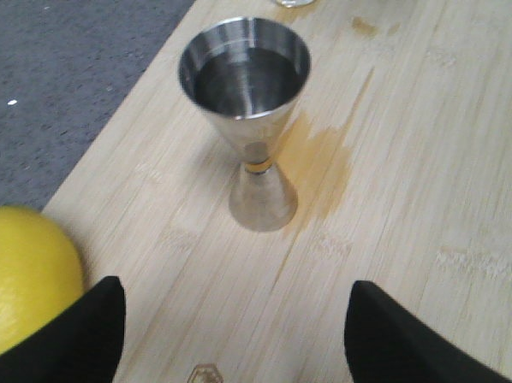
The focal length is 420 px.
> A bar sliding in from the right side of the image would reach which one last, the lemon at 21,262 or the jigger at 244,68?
the lemon
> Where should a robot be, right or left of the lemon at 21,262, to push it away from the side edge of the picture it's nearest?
left
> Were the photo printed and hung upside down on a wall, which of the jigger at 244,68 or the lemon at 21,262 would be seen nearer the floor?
the jigger
